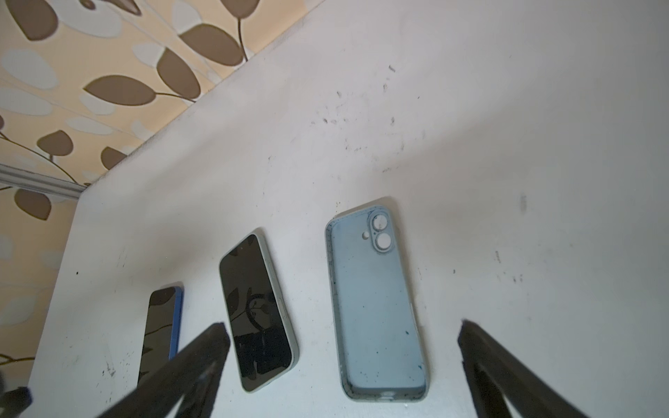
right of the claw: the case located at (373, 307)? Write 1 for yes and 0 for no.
1
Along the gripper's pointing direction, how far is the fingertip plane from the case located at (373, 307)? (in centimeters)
9.1 cm
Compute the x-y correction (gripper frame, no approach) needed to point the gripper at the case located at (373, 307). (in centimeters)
2.9 cm right, 8.7 cm down
